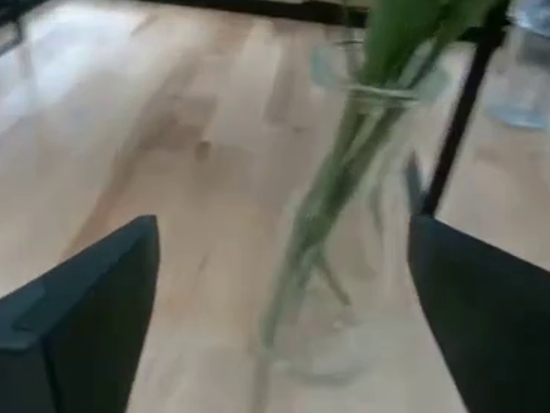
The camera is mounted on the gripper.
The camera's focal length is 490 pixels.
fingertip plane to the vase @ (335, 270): 144 millimetres
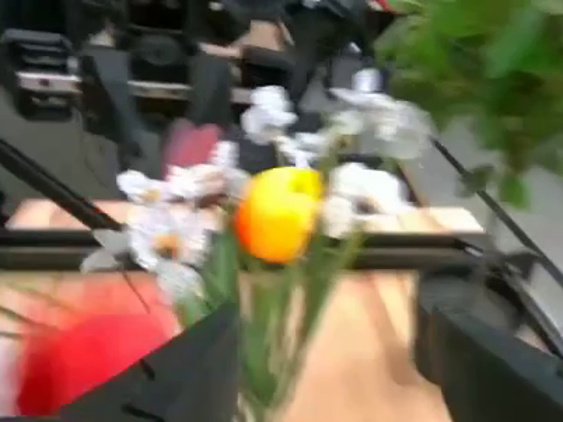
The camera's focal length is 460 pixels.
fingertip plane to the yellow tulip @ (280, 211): 71 millimetres
